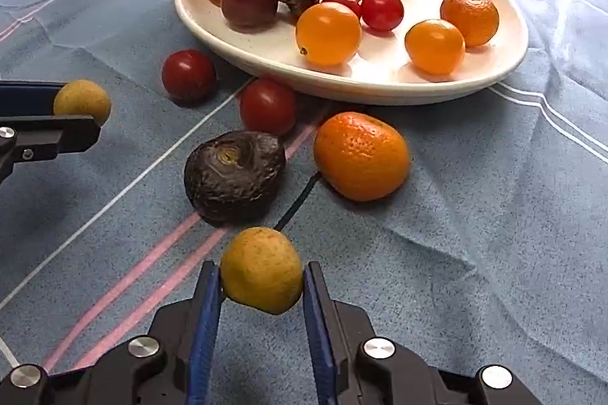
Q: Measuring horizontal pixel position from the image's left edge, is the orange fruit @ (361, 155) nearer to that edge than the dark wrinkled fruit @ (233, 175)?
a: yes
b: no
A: b: no
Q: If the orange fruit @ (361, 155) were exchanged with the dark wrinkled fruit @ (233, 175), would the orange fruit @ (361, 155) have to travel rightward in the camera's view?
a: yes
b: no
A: b: no
